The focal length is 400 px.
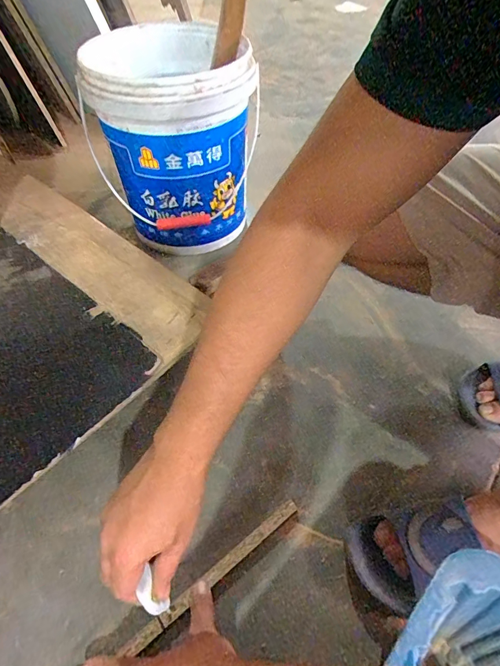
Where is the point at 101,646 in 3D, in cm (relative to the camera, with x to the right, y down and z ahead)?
(-16.1, 34.1, 43.6)

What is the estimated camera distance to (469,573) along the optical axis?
0.357 meters

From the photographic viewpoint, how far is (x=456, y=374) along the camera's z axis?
0.653m

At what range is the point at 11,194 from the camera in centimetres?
74.1

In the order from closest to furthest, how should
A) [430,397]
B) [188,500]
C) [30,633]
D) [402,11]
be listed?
[402,11], [188,500], [30,633], [430,397]

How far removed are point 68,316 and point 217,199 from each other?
36.4 centimetres

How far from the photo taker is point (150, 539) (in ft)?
1.152

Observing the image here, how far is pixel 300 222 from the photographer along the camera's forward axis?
1.083ft

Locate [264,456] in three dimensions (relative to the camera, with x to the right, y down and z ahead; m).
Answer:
(0.020, 0.178, 0.577)

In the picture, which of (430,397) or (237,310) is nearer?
(237,310)

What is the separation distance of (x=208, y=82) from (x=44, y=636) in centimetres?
74.3

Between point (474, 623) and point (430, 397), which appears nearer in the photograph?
point (474, 623)

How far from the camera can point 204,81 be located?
23.50 inches

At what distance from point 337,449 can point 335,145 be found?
0.424 m

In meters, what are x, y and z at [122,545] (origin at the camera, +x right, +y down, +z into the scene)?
(-0.111, 0.186, 0.349)

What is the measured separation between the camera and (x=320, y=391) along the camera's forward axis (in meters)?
0.646

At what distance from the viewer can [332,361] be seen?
67.5 cm

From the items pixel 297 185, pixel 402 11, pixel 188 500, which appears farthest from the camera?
pixel 188 500

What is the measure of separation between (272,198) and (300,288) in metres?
0.081

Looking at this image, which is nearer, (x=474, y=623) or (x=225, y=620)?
(x=474, y=623)

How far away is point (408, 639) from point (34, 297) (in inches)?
23.94

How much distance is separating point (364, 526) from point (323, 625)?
11.8 centimetres

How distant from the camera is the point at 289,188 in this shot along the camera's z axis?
0.331m
